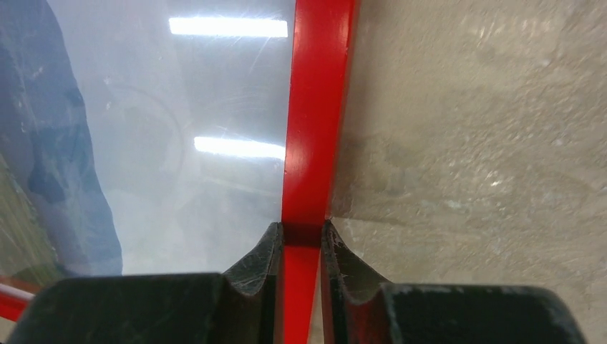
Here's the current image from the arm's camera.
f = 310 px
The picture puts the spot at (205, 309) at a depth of 0.032 metres.
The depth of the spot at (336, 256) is 0.097 metres.
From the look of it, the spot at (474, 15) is 0.108 metres from the camera.
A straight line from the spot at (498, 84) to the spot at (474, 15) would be 0.027 metres long.
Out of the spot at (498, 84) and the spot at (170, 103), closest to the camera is the spot at (498, 84).
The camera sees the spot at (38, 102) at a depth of 0.172 metres.
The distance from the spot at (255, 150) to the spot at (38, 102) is 0.130 metres.
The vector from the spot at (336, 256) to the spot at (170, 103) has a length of 0.114 metres.
